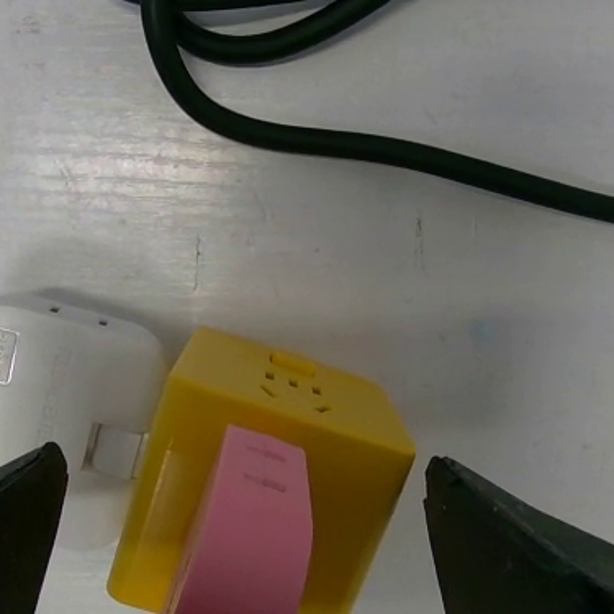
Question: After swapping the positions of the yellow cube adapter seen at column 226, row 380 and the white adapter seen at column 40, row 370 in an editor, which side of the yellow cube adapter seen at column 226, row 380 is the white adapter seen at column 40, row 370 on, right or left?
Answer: right

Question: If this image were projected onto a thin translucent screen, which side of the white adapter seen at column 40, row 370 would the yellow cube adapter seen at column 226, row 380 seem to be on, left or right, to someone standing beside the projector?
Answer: right

